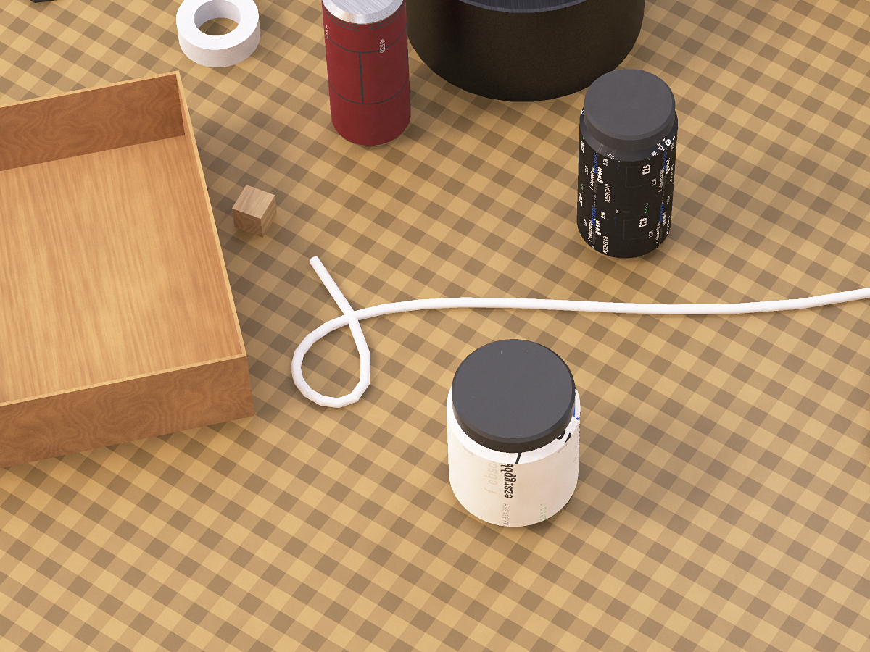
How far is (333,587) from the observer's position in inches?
71.55

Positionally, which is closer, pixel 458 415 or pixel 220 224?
pixel 458 415

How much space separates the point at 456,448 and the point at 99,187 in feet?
1.12

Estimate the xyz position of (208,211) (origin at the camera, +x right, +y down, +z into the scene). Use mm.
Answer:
(-142, -71, 1896)

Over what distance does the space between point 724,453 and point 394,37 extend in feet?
1.10

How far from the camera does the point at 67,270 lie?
1.95m

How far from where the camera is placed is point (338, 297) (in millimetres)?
1929

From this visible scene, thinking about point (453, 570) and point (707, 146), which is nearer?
point (453, 570)

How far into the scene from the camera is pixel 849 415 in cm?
187.8

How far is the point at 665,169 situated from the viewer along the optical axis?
6.169ft

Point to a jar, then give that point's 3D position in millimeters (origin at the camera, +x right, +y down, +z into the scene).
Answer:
(513,432), at (46, 62, 1760)

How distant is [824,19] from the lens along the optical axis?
2.06m

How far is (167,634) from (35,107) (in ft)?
1.22

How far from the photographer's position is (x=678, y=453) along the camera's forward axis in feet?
6.12

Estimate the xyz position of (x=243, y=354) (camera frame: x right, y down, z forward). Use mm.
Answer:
(-116, 17, 1832)

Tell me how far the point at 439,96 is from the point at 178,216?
0.645ft

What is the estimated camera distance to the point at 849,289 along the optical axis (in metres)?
1.93
